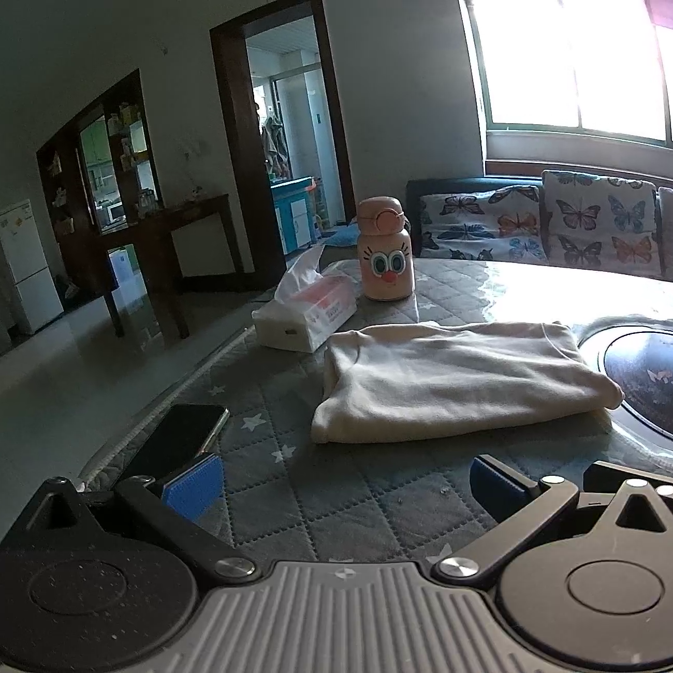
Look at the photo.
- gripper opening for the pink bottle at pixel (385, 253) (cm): 8.0
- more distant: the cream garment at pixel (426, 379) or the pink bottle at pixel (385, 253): pink bottle
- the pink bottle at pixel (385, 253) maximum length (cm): 15.5
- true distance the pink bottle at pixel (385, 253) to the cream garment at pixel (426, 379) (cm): 25.4
